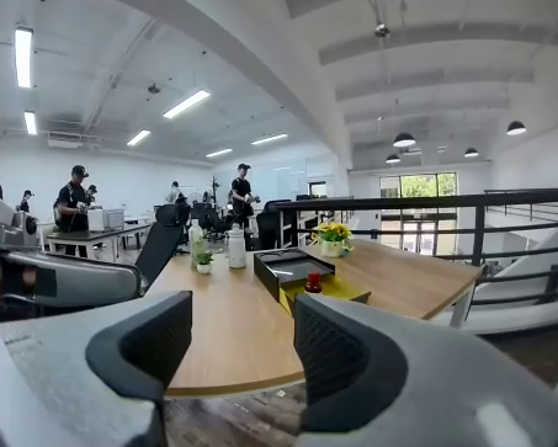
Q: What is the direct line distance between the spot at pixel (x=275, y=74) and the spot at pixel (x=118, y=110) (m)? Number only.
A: 4.37
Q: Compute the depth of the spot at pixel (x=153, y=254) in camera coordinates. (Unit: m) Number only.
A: 0.99
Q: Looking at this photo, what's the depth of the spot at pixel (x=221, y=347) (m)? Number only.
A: 0.34
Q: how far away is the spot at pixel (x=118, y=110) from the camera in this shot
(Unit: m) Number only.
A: 2.97
